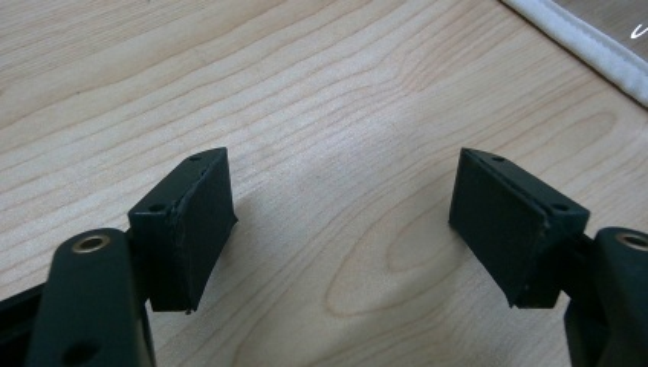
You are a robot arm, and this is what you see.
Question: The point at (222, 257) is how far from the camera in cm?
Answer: 10.2

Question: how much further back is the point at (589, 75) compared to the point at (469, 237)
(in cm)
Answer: 4.4

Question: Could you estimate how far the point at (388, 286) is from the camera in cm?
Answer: 9.9

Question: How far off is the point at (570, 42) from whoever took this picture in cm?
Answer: 13.7

